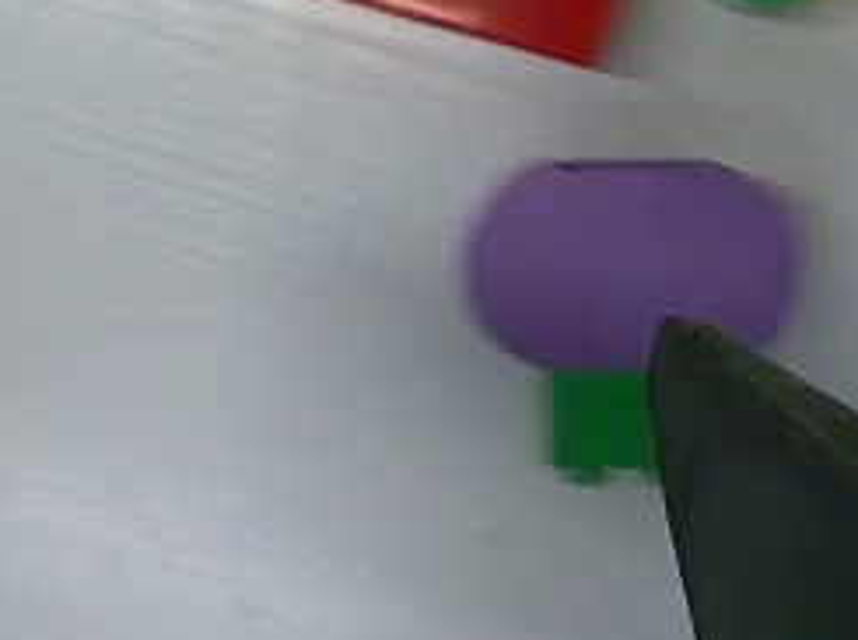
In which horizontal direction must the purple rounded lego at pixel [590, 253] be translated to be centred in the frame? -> Left.
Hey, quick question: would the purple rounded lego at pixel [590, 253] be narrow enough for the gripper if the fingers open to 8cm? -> Yes.
